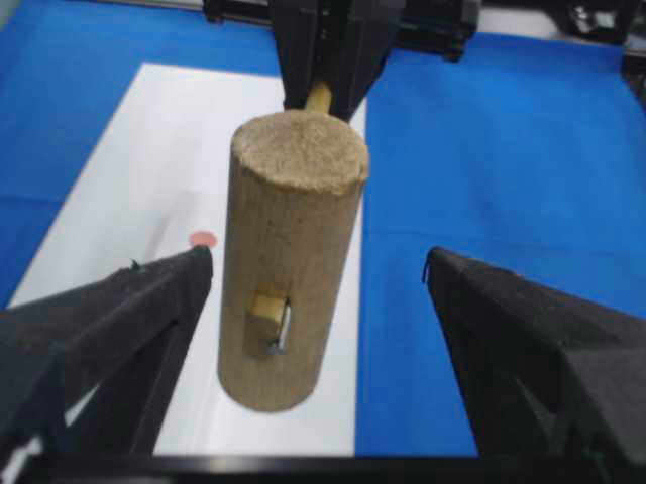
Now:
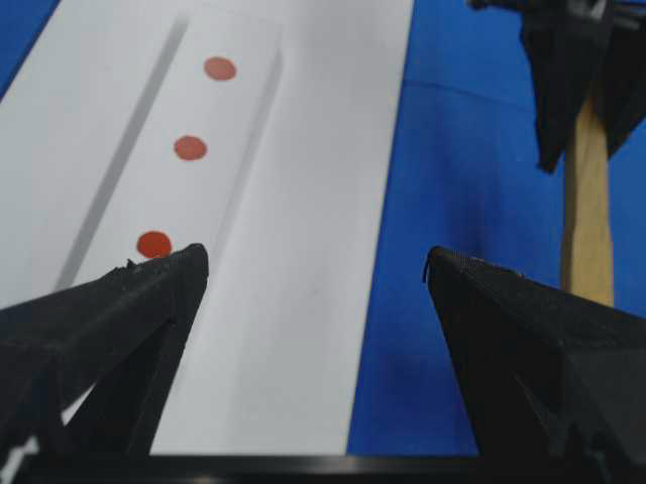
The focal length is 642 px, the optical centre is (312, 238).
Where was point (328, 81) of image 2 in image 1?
hidden
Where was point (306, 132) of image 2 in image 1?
hidden
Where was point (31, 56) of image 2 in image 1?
[44, 245]
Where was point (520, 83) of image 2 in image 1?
[468, 214]
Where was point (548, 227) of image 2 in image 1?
hidden
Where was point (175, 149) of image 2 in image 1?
hidden
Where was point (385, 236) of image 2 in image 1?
[366, 358]
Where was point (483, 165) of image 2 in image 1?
hidden
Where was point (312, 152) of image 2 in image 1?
hidden
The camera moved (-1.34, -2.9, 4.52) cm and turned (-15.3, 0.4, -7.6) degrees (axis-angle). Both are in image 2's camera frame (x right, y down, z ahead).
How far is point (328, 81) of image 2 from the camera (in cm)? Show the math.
In image 1: hidden, so can't triangulate
Depth by eye ~ 41.4 cm
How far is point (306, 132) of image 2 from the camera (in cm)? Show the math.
In image 1: hidden, so can't triangulate
Depth by eye ~ 39.0 cm
